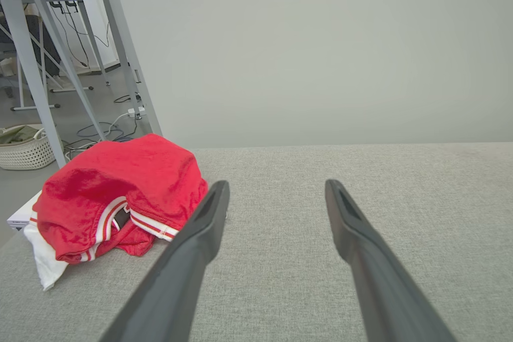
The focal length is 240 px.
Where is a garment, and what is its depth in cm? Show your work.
Position in the image: (119, 194)
Edge pixels: (24, 233), (199, 170)
Apparent span = √((199 − 24)² + (233 − 170)²) = 186 px
Physical span ≈ 23.1 cm
Depth = focal length × physical span ÷ apparent span = 240 × 23.1 ÷ 186 = 29.8 cm
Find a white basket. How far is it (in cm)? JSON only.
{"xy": [16, 147], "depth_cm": 100.5}
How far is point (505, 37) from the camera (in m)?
0.490
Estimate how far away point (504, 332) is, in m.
0.186
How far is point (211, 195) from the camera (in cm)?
9.4
